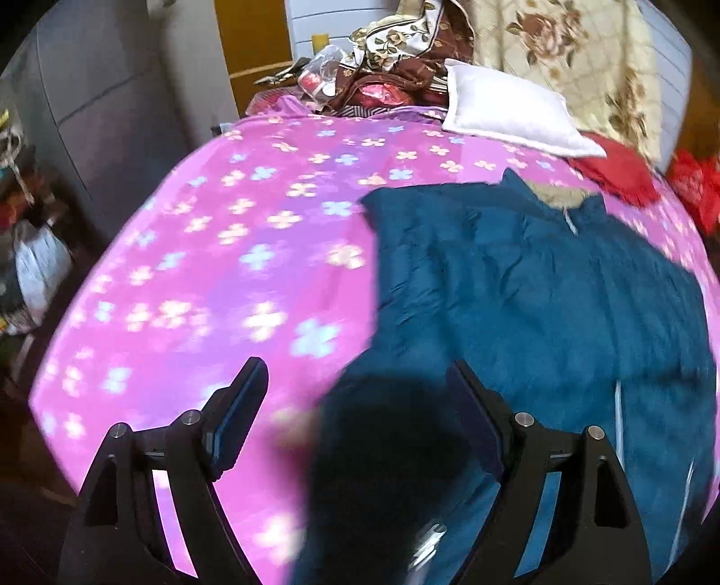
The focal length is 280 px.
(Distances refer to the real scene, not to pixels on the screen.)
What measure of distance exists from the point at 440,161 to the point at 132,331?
1.783 feet

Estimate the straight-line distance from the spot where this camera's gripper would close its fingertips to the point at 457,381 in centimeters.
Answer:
5.1

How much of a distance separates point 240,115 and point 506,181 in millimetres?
1288

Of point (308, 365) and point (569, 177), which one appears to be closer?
point (308, 365)

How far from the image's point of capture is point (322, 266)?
0.978 feet

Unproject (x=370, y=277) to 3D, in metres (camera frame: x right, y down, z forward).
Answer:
(0.014, -0.018, 0.285)

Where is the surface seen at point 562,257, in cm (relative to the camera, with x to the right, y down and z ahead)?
(18.5, -3.4, 19.8)

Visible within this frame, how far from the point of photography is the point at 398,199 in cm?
27.5

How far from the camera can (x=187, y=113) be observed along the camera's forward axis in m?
1.072

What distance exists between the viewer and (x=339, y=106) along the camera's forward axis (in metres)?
0.677

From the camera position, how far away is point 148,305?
0.284 meters

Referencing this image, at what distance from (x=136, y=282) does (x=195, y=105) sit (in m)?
1.357

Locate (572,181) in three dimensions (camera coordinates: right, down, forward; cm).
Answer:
(45.1, -23.8, 41.2)

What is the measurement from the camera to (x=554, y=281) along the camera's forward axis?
0.600 feet

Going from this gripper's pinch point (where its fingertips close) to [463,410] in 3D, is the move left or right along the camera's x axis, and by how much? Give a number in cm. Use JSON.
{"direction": "right", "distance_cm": 4.0}

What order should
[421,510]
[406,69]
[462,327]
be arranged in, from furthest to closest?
[406,69], [462,327], [421,510]

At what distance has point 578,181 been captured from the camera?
412 millimetres

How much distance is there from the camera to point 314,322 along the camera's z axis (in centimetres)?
25.6

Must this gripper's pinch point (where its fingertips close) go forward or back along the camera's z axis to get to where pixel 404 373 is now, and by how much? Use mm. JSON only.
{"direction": "forward", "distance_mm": 55}

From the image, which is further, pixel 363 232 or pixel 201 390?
pixel 363 232

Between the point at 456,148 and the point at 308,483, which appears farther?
the point at 456,148

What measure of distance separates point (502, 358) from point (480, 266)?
0.259 ft

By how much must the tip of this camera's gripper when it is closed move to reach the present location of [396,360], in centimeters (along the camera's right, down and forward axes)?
(2.9, 1.1, 6.0)

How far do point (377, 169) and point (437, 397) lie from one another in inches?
14.50

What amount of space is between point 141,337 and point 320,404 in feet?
0.774

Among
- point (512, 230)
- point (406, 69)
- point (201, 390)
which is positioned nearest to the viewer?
point (201, 390)

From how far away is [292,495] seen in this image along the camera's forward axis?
0.539 feet
